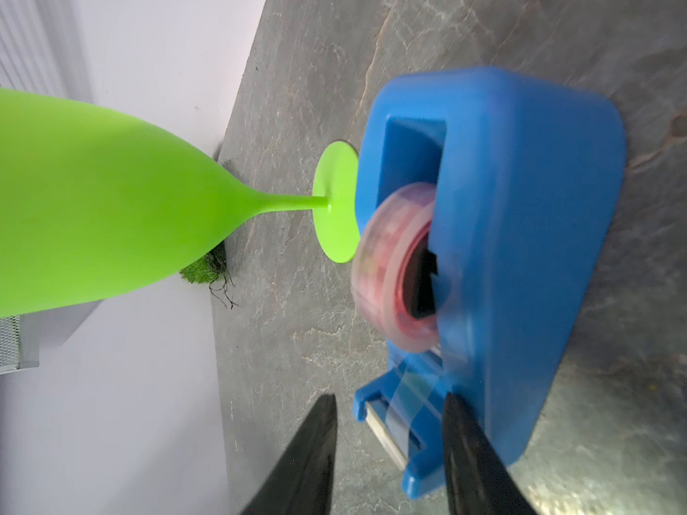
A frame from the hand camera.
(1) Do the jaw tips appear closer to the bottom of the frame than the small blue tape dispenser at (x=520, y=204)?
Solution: yes
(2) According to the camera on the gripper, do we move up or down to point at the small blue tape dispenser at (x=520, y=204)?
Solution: up
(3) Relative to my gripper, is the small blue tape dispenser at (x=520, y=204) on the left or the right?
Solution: right
